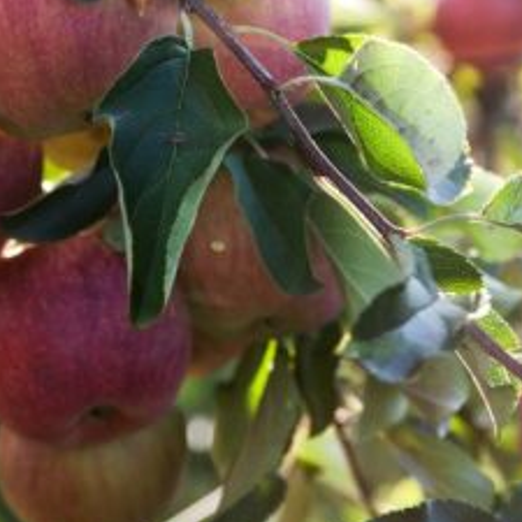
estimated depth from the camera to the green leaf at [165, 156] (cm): 73
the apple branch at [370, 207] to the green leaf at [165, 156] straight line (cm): 7
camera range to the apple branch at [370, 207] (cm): 76
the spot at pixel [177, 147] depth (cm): 73
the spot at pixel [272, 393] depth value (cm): 88
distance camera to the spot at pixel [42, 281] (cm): 85
